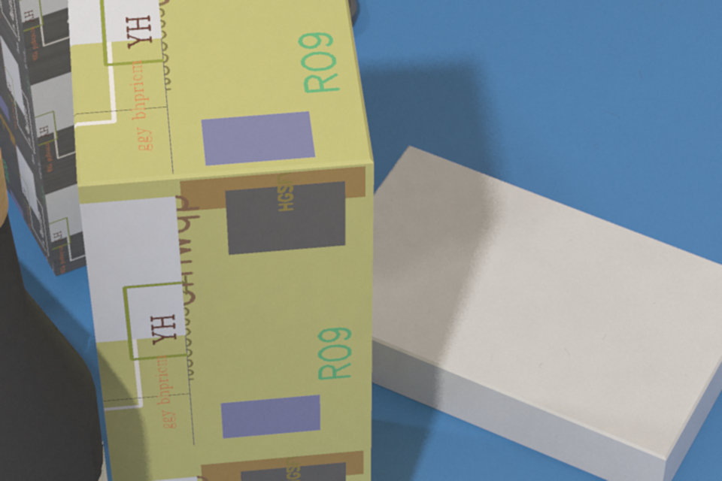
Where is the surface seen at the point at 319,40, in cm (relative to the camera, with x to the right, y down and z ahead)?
(-1.1, -5.2, 65.9)

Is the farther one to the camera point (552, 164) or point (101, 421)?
point (552, 164)

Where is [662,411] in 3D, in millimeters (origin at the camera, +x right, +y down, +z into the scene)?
(95, 54, 794)

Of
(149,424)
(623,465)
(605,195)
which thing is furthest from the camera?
(605,195)

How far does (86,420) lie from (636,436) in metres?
0.213

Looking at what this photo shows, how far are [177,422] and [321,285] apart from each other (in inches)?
2.63

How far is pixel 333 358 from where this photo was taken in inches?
27.06

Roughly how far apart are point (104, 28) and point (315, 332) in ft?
0.322

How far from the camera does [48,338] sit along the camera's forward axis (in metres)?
0.629

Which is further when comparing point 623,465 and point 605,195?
point 605,195

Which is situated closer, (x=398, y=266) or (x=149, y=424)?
(x=149, y=424)

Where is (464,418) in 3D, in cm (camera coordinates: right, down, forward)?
(3.3, 5.7, 81.9)

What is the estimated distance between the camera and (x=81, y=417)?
0.641 m

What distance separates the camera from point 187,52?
0.656 m

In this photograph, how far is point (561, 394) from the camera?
2.619 ft

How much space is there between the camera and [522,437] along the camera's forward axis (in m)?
0.811

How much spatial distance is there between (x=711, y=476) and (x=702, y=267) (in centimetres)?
7.2

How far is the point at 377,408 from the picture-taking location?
82.4 cm

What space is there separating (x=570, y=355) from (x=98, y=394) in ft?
0.506

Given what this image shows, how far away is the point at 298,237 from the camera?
2.129 feet

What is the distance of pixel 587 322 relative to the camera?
2.684 ft

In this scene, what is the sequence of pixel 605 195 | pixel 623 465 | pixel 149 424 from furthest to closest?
pixel 605 195 → pixel 623 465 → pixel 149 424
